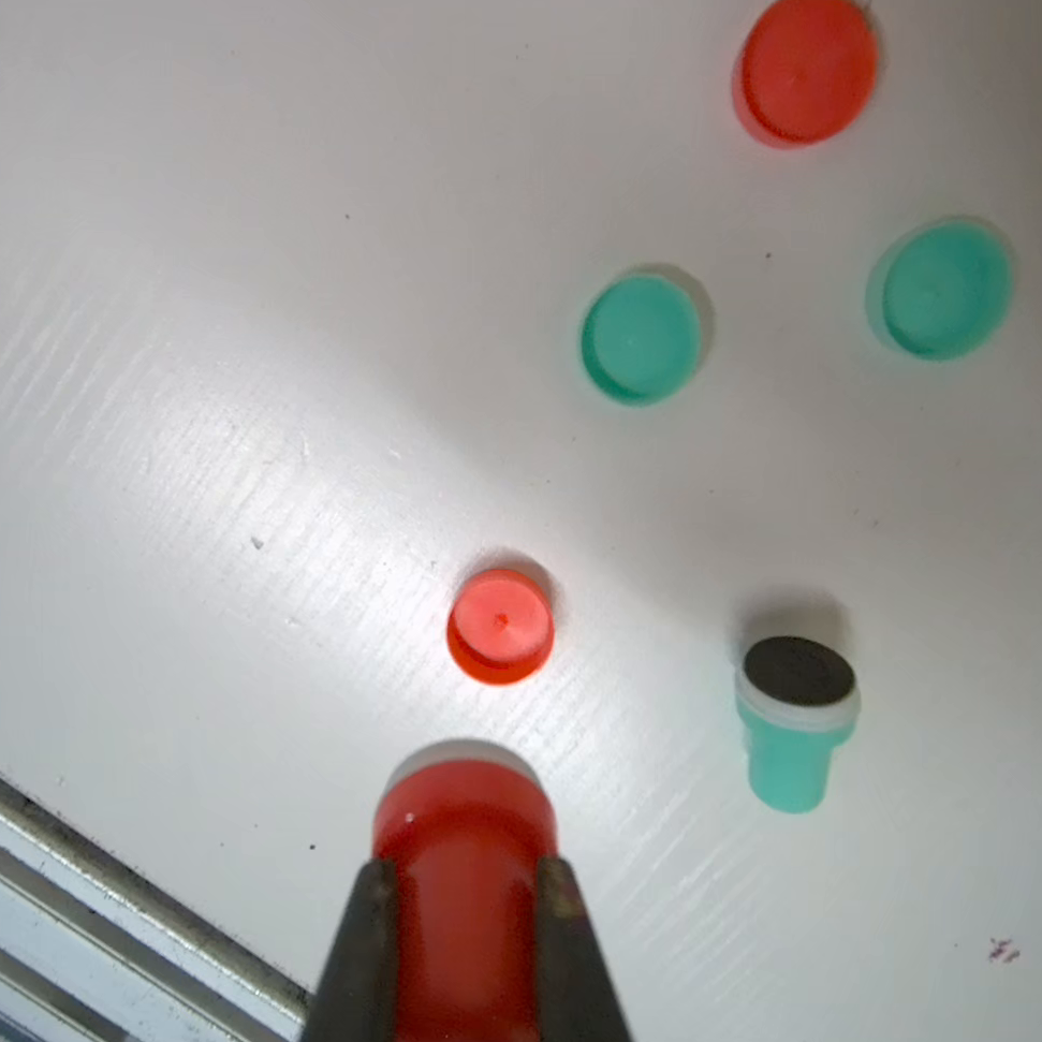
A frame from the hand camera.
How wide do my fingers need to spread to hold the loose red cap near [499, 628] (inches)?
Somewhere near 1.1 in.
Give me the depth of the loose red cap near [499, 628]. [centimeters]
The loose red cap near [499, 628] sits about 18.0 cm away.
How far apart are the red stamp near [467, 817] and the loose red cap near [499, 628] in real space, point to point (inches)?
Roughly 3.5 in.
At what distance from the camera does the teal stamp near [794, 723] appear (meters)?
Approximately 0.157 m.
